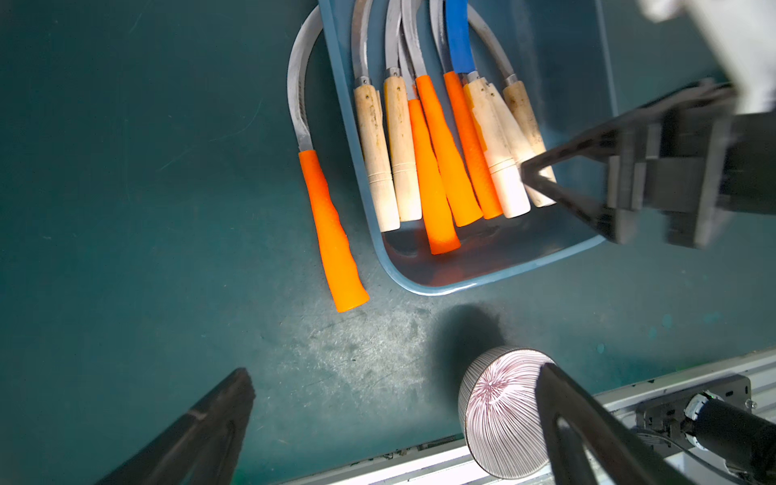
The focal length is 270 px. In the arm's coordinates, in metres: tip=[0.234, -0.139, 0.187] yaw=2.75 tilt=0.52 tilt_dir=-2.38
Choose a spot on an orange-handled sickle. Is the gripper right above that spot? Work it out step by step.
Orange-handled sickle: pixel (348, 294)
Where the gripper would land: (346, 296)
Gap right in the image ≈ 0.002 m
Gap up in the image ≈ 0.002 m
Image right, in the arm's axes = (cos(yaw), sin(yaw)) = (cos(2.75), sin(2.75)) = (-0.924, 0.382)
Image up, in the arm's axes = (-sin(yaw), cos(yaw)) = (-0.382, -0.924)
Move = gap right * image right + gap up * image up = 0.002 * (-0.924, 0.382) + 0.002 * (-0.382, -0.924) = (-0.003, -0.001) m
New position = tip + move = (0.234, -0.139) + (-0.003, -0.001) = (0.231, -0.140) m
Length of the move = sqrt((-0.003)^2 + (-0.001)^2) = 0.003 m
Lined up (within 0.02 m)? 0.003 < 0.02, so yes
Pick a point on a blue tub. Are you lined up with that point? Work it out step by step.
Blue tub: pixel (548, 32)
Where the gripper would land: (346, 296)
Gap right in the image ≈ 0.200 m
Gap up in the image ≈ 0.241 m
Image right, in the arm's axes = (cos(yaw), sin(yaw)) = (cos(2.75), sin(2.75)) = (-0.924, 0.382)
Image up, in the arm's axes = (-sin(yaw), cos(yaw)) = (-0.382, -0.924)
Move = gap right * image right + gap up * image up = 0.200 * (-0.924, 0.382) + 0.241 * (-0.382, -0.924) = (-0.277, -0.146) m
New position = tip + move = (0.234, -0.139) + (-0.277, -0.146) = (-0.043, -0.285) m
Length of the move = sqrt((-0.277)^2 + (-0.146)^2) = 0.313 m
Lined up (within 0.02 m)? 0.313 >= 0.02, so no
